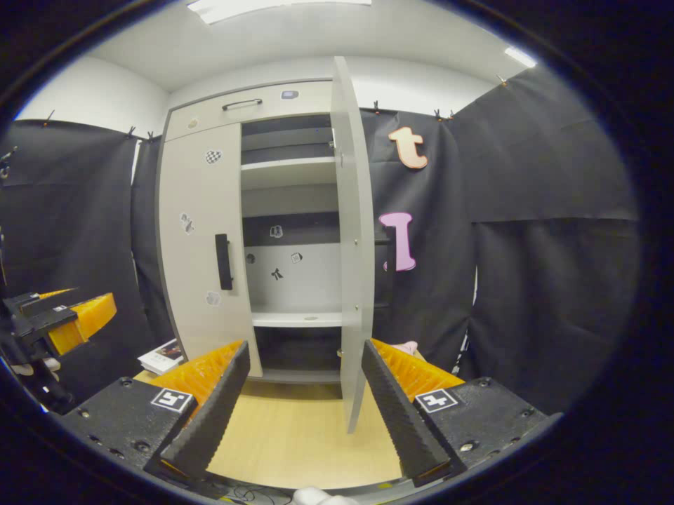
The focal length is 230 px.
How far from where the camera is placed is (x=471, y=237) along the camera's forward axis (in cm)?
107.2

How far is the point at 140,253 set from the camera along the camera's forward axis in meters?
0.838

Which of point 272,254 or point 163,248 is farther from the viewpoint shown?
point 272,254

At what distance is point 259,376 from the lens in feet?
1.907

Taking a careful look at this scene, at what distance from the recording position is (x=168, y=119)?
41.8 cm

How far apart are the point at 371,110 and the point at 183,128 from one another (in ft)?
3.330

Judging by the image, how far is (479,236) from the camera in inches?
39.55

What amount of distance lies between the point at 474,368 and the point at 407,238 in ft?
3.261

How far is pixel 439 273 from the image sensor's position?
108.9cm

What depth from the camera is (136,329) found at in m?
0.742

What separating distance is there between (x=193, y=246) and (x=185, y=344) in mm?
350

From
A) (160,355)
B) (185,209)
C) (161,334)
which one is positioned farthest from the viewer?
(161,334)

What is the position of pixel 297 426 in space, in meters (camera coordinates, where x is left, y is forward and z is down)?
(0.086, 0.451, 0.562)

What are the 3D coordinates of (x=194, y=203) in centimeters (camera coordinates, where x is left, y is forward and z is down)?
(34.5, 46.1, -14.3)

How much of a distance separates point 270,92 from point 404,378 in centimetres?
72.3

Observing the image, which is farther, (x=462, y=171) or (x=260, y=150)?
(x=462, y=171)

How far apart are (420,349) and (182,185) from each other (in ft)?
4.544

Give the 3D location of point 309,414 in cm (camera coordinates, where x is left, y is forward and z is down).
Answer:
(6.0, 51.3, 55.3)

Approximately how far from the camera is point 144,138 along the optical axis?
2.526ft

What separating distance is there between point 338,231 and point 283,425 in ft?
2.504

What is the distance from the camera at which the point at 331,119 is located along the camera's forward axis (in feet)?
1.523

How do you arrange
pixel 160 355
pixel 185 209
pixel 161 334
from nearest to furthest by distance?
1. pixel 185 209
2. pixel 160 355
3. pixel 161 334
